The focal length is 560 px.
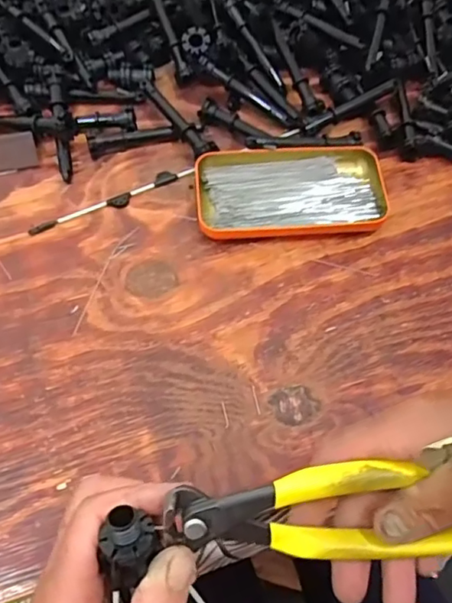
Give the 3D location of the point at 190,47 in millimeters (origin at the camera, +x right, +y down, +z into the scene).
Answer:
(-30, -217, 494)

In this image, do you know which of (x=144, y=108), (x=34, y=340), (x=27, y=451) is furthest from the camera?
(x=144, y=108)

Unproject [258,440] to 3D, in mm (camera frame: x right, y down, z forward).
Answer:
(21, 89, 351)

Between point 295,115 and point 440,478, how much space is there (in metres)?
0.35

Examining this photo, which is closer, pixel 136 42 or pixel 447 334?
pixel 447 334

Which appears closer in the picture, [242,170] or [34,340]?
[34,340]

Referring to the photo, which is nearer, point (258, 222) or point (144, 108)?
point (258, 222)

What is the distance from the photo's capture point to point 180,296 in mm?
404

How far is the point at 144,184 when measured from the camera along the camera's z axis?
1.486ft

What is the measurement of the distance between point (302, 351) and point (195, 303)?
3.31 inches

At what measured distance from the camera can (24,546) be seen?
324 mm

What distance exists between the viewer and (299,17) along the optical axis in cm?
51.5

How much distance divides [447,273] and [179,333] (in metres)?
0.21

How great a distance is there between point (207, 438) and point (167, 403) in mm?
35

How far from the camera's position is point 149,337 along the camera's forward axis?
1.271ft

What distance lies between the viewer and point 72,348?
1.259 ft

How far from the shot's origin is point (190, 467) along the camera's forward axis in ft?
1.13

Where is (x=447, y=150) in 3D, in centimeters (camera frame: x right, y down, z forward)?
(18.8, -12.8, 47.0)

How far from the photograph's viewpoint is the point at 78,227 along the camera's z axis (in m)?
0.43

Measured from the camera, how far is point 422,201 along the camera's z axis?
0.45 meters

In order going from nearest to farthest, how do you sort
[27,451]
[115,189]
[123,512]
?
[123,512] < [27,451] < [115,189]

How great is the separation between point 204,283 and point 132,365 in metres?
0.08

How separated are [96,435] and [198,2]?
1.264ft
